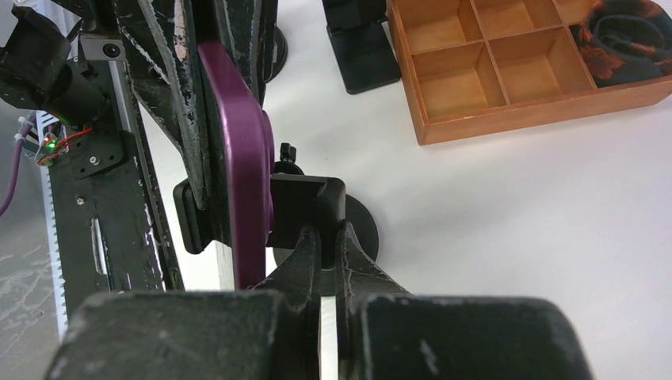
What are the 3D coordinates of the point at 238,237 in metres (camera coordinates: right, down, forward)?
(-0.022, 0.011, 0.079)

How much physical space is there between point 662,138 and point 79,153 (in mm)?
677

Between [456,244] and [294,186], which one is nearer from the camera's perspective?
[294,186]

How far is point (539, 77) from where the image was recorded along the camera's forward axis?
0.395m

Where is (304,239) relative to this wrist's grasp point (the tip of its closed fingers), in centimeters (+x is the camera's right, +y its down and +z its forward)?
(-0.9, 0.0, -3.0)

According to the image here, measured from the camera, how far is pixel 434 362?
0.031m

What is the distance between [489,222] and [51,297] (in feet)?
1.615

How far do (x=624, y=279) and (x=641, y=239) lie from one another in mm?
45

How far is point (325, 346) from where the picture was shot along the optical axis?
0.092 meters

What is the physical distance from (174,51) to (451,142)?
0.343 meters

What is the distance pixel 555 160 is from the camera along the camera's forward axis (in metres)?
0.366

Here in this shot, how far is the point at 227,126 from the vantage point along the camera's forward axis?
0.218 feet

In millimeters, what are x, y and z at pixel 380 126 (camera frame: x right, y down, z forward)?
(55, -77, 405)

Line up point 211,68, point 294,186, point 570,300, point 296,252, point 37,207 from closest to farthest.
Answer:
1. point 211,68
2. point 296,252
3. point 294,186
4. point 570,300
5. point 37,207

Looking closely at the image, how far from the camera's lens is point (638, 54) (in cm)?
31.9

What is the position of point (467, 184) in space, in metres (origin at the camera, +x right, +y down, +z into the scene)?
(0.144, -0.008, 0.370)

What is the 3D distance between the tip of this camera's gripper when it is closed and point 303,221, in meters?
0.012

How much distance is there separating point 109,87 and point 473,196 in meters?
0.493

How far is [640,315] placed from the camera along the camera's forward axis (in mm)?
311

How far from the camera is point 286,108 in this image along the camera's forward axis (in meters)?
0.430

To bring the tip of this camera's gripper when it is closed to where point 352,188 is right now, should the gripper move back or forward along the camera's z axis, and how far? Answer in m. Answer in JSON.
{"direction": "forward", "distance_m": 0.236}

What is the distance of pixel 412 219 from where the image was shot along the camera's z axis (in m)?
0.366

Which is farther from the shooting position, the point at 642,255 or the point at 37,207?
the point at 37,207

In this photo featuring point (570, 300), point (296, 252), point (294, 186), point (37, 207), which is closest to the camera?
point (296, 252)

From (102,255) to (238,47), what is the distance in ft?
1.302

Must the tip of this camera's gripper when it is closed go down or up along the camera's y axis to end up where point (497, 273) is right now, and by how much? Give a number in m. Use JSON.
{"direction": "down", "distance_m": 0.065}
